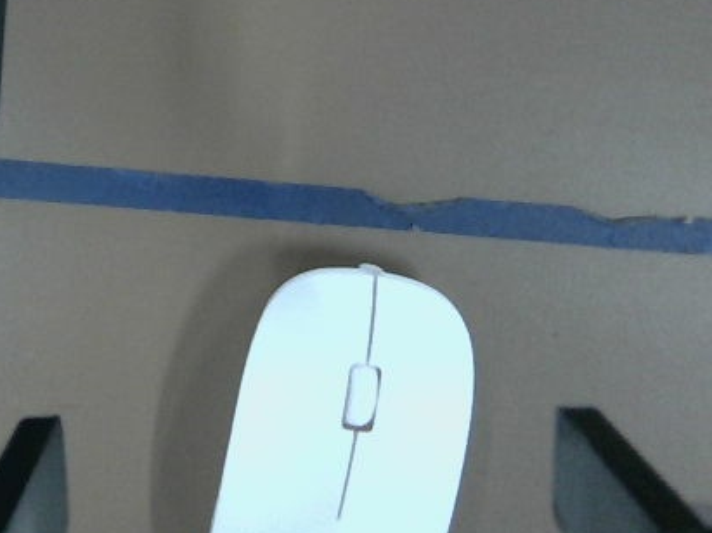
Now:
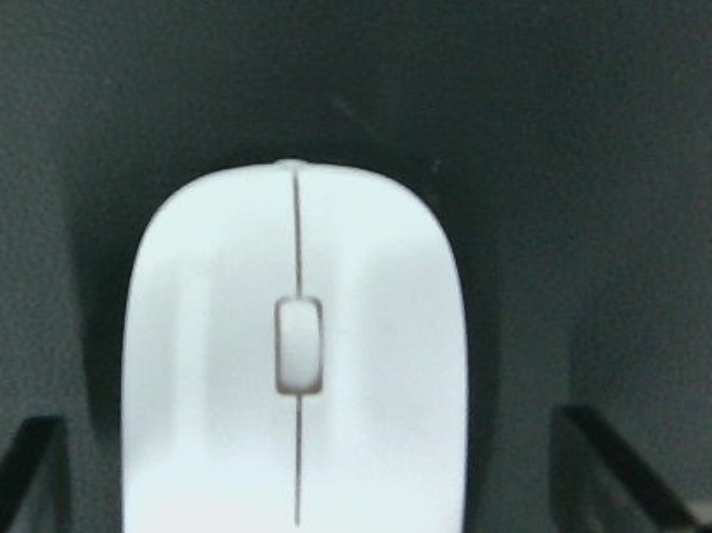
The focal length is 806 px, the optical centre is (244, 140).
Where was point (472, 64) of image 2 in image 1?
out of view
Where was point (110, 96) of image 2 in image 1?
out of view
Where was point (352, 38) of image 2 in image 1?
out of view
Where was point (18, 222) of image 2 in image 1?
out of view
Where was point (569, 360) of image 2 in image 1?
out of view
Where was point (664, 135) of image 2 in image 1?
out of view
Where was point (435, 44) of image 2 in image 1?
out of view
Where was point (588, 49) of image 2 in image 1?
out of view
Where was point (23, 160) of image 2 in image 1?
out of view
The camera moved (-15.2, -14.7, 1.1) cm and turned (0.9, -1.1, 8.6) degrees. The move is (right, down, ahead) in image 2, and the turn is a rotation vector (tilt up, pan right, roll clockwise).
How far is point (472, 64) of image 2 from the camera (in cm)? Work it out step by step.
Match in image 1: out of view, so can't triangulate
Depth ≈ 14.1 cm
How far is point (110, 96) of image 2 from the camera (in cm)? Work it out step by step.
Match in image 1: out of view, so can't triangulate
Depth ≈ 14.0 cm
